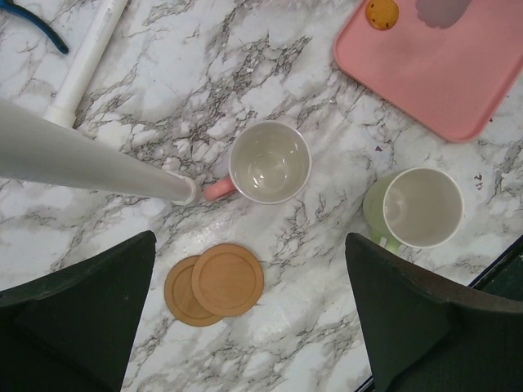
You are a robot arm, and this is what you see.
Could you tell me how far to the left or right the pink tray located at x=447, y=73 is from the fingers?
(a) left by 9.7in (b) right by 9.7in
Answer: b
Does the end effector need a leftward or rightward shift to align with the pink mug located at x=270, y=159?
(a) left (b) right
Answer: b
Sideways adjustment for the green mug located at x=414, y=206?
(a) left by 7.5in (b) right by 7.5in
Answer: b
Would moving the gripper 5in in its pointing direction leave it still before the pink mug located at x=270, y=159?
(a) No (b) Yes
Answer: b
